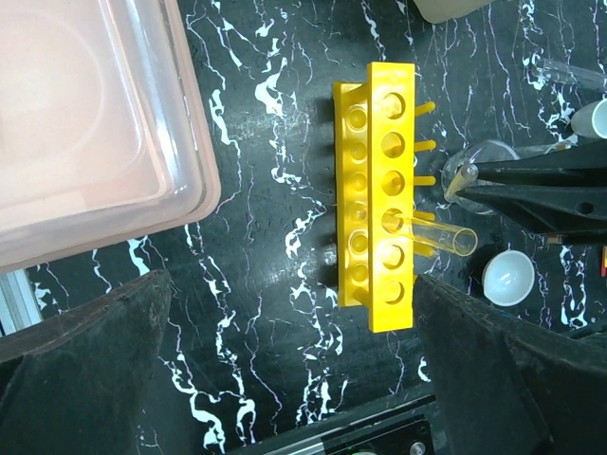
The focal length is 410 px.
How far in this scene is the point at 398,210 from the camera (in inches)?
14.00

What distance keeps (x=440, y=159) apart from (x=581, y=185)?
7.14 inches

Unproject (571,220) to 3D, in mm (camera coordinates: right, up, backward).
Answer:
(190, 5, -291)

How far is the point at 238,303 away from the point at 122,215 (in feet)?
0.59

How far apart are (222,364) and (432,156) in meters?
0.32

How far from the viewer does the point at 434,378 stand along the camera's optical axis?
12.8 centimetres

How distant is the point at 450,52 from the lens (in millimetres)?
446

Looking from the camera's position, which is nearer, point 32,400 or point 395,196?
point 32,400

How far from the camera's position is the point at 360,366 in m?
0.46

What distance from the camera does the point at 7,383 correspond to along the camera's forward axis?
6.5 cm

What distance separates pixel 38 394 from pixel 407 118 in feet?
1.07

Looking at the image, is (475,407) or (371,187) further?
(371,187)

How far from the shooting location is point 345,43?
417 mm

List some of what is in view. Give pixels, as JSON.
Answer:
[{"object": "clear flask", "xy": [495, 152]}]

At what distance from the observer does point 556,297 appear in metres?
0.52

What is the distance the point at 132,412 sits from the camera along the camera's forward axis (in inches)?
4.58

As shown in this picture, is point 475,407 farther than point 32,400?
Yes

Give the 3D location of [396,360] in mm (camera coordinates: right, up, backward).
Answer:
(108, -154, -474)
